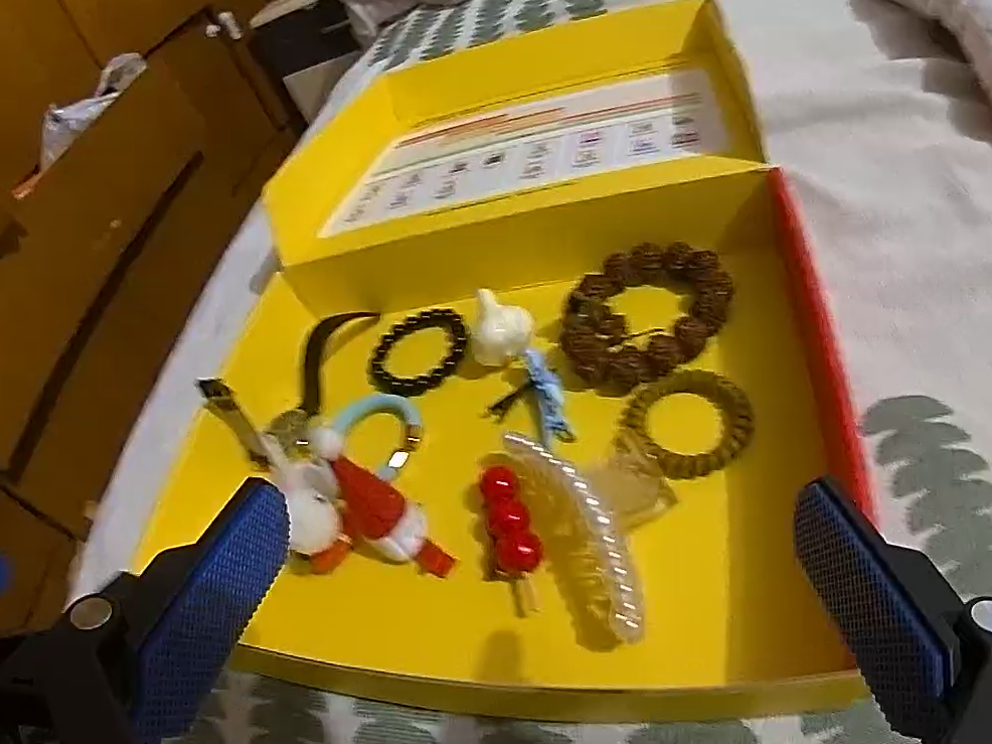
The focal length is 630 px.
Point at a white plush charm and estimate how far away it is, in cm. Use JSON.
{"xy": [502, 328], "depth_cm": 32.0}
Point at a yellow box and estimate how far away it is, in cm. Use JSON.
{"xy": [742, 637], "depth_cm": 19.9}
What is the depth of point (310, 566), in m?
0.284
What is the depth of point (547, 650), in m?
0.220
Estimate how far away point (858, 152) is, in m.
0.367
